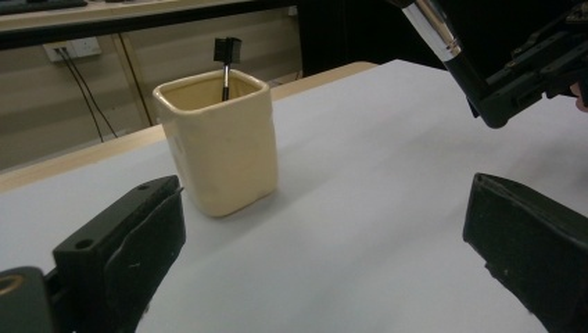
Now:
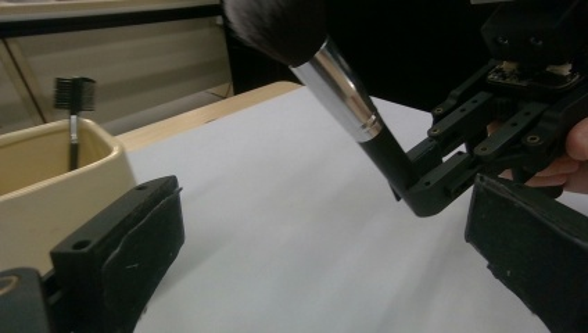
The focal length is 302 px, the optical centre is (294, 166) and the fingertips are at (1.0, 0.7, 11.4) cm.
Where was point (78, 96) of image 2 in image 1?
[230, 51]
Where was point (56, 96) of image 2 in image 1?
[214, 52]
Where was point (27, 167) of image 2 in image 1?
[194, 104]
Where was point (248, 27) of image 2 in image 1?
out of view
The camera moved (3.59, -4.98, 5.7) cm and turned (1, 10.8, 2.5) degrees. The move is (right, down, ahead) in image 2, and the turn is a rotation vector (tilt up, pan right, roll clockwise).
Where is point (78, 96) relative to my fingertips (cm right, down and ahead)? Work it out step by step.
Same point in image 1: (230, 51)
Lens distortion: small
Corrected for the turn = (230, 51) rotated by (-1, -10.8, -2.5) degrees = (163, 54)
Parallax in x = 163 - 78 = 85 px
Pixels from centre = 163 - 294 = -131 px
Depth = (focal length × move right - pixels from centre × move ahead) / parallax = (302 × 3.59 - (-131) × 5.7) / 85 = (1084.18 - (-746.7)) / 85 = 1830.88 / 85 = 21.5 cm
Right of the camera ≈ -15.6 cm
Down from the camera ≈ -5.1 cm
Offset = (right, down, depth) - fingertips = (-15.6, -5.1, 21.5) - (1.0, 0.7, 11.4) = (-16.6, -5.8, 10.1) cm
Between the fingers? no
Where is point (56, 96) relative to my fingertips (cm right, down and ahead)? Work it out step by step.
Same point in image 1: (214, 52)
Lens distortion: small
Corrected for the turn = (214, 52) rotated by (-1, -10.8, -2.5) degrees = (145, 55)
Parallax in x = 145 - 56 = 89 px
Pixels from centre = 145 - 294 = -149 px
Depth = (focal length × move right - pixels from centre × move ahead) / parallax = (302 × 3.59 - (-149) × 5.7) / 89 = (1084.18 - (-849.3)) / 89 = 1933.48 / 89 = 21.7 cm
Right of the camera ≈ -17.4 cm
Down from the camera ≈ -5.1 cm
Offset = (right, down, depth) - fingertips = (-17.4, -5.1, 21.7) - (1.0, 0.7, 11.4) = (-18.4, -5.8, 10.3) cm
Between the fingers? no
